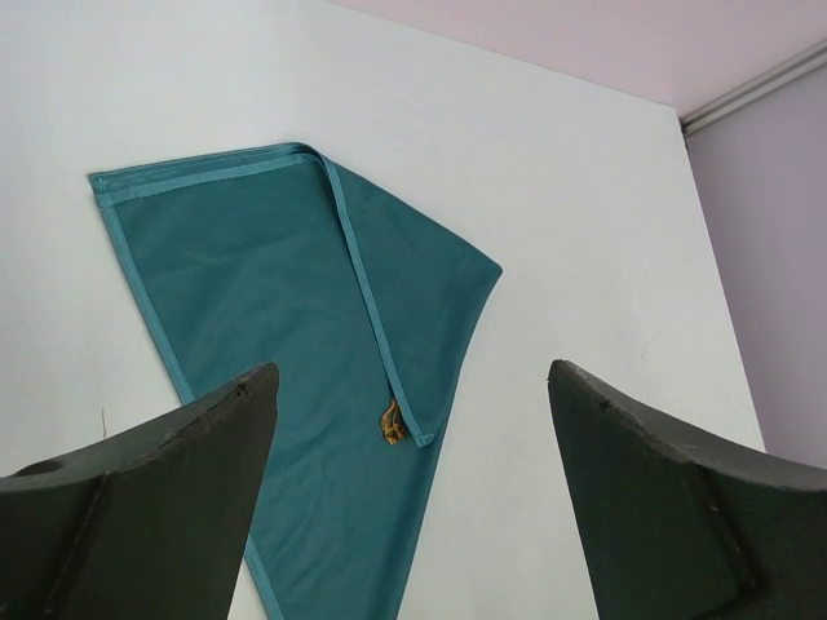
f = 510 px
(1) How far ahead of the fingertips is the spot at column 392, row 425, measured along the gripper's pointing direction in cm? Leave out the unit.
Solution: 12.3
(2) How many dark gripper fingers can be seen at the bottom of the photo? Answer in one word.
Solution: Two
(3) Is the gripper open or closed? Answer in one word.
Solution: Open
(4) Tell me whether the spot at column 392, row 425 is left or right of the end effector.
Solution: left
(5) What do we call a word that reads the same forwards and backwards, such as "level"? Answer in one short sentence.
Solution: It is called a palindrome.
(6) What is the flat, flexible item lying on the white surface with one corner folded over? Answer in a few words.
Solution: A teal cloth
